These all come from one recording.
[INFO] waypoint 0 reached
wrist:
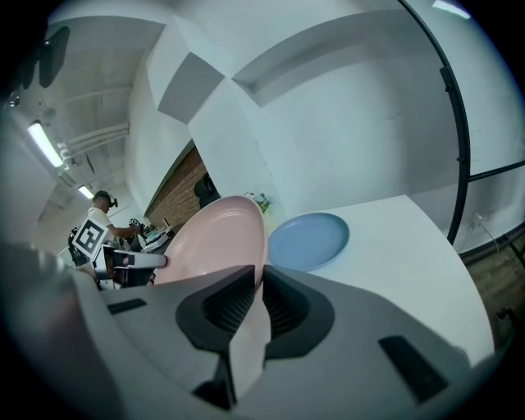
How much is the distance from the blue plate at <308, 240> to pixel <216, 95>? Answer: Roughly 30 inches.
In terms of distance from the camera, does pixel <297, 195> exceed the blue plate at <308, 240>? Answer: Yes.
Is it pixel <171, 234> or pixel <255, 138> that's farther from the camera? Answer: I'd go with pixel <171, 234>.
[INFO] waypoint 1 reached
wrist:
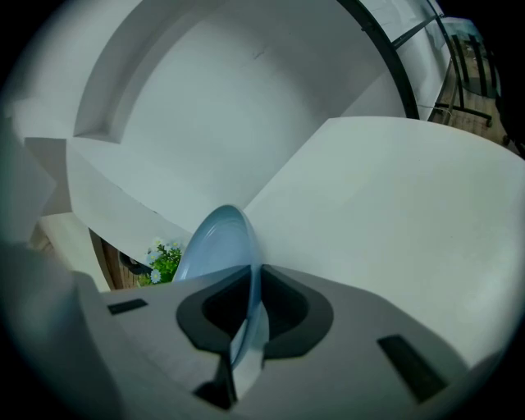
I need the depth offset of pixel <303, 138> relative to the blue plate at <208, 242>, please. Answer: 8 inches behind.
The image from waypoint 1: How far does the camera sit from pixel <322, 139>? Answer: It's 9 inches away.
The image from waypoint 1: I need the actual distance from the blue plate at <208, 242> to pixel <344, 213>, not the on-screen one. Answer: approx 9 inches
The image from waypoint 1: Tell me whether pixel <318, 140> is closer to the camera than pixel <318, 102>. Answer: Yes.
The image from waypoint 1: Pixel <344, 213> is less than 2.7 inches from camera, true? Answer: No.
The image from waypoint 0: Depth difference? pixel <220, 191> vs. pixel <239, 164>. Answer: My estimate is 7 inches.
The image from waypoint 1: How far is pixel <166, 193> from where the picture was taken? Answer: Somewhere near 17 inches.
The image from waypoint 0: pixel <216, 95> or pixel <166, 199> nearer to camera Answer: Pixel <216, 95>.
